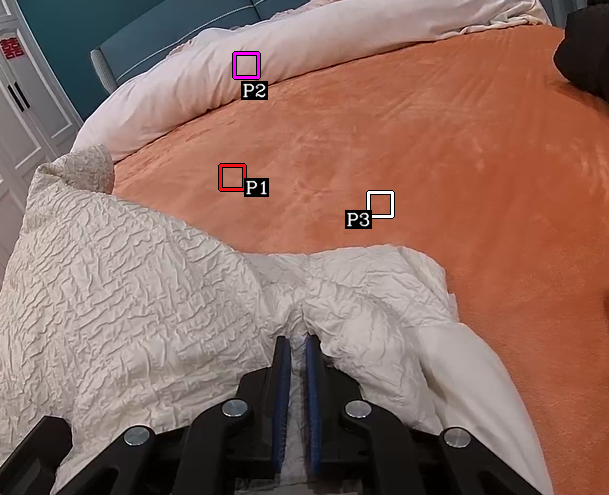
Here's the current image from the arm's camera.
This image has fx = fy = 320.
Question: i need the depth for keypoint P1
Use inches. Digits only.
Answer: 14.6

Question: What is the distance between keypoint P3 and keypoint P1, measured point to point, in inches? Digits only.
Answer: 8.2

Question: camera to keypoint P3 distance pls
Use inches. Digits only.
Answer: 8.9

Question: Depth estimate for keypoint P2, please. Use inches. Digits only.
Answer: 28.9

